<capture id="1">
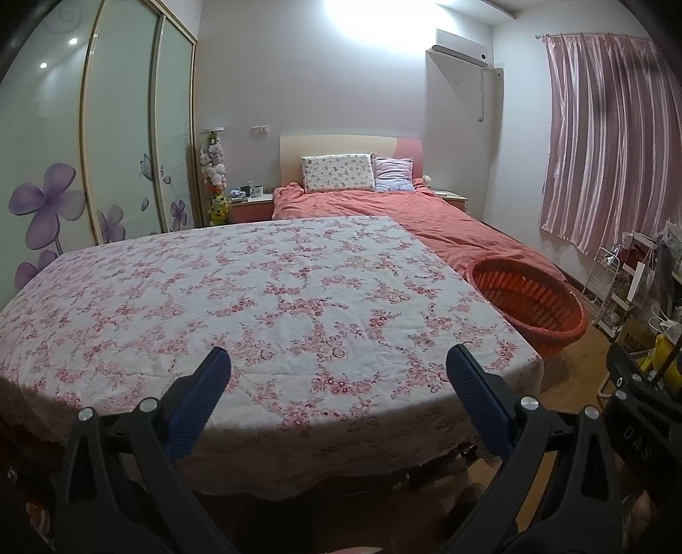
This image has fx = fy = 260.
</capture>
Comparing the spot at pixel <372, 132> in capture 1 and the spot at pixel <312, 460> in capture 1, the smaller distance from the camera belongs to the spot at pixel <312, 460> in capture 1.
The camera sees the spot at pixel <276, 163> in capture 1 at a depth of ninety-three inches.
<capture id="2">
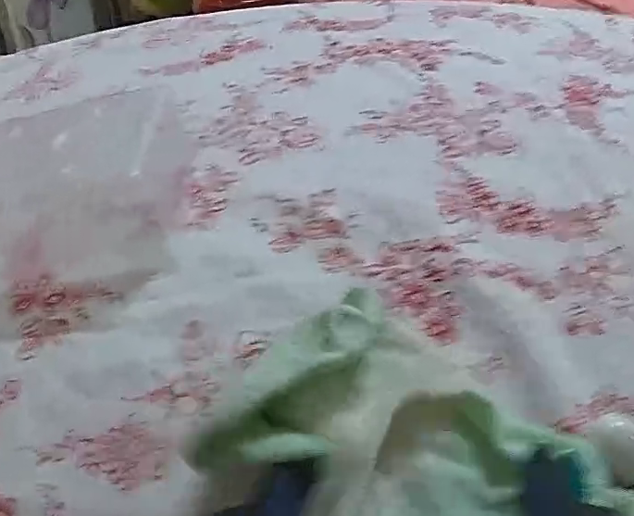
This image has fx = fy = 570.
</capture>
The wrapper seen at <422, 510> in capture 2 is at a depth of four inches.
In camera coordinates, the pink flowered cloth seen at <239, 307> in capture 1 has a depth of thirteen inches.
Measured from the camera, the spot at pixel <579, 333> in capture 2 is six inches away.
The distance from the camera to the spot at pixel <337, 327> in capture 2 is six inches.
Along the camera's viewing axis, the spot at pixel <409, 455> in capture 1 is nine inches out.
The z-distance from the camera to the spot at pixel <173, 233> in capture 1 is twenty-four inches.
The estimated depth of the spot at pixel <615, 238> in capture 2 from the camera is seven inches.
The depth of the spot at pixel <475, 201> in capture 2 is eight inches.
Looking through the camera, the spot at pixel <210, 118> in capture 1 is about seventy-eight inches away.
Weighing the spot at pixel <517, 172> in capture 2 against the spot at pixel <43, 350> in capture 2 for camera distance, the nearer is the spot at pixel <43, 350> in capture 2.
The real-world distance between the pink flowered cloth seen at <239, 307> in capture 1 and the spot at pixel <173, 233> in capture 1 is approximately eighteen inches.
